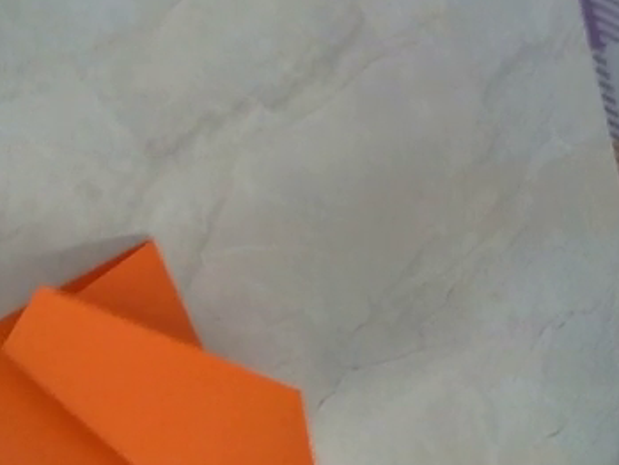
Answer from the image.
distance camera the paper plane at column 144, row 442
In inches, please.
Approx. 8.1 in.

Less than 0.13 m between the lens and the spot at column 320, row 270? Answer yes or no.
No.

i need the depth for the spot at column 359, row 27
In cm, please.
Approx. 34.5 cm.

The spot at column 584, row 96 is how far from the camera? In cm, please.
Approx. 55.9 cm.

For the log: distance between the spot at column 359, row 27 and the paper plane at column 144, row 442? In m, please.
Approx. 0.226 m.

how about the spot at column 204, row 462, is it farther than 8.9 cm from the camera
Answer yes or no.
Yes.

